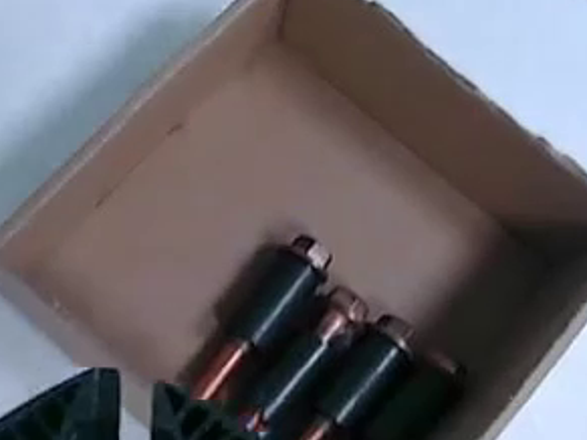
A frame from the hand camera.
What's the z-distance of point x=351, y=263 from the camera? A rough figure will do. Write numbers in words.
Three hundred thirty-six millimetres.
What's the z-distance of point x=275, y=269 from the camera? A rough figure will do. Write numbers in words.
Three hundred eight millimetres.
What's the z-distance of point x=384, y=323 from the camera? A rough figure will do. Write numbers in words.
Three hundred ten millimetres.
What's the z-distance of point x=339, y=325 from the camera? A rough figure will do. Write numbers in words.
Three hundred six millimetres.
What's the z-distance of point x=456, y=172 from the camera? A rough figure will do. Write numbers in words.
Three hundred forty-nine millimetres.
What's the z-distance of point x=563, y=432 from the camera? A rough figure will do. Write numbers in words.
Three hundred thirty-six millimetres.
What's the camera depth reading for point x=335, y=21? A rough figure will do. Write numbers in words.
Three hundred twenty-nine millimetres.
